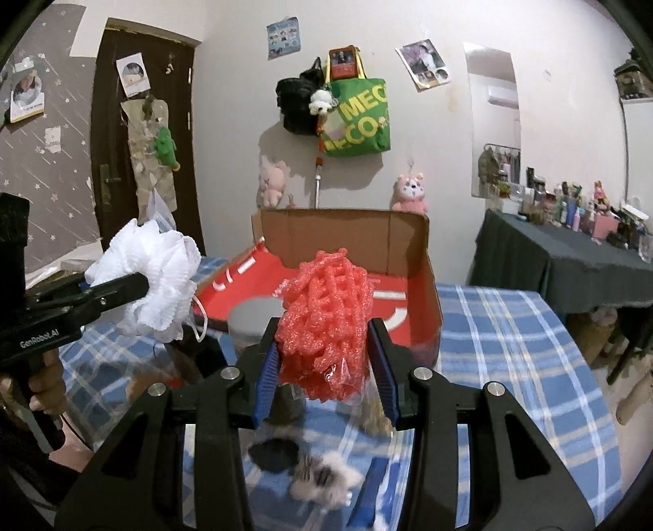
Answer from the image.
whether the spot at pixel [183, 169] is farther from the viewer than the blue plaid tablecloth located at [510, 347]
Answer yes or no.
yes

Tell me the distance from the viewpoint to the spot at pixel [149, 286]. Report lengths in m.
0.148

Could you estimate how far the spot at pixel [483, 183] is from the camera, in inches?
42.7

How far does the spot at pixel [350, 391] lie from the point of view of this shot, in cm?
9.5

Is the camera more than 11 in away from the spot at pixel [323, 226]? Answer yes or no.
yes

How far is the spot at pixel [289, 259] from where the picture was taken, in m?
0.572

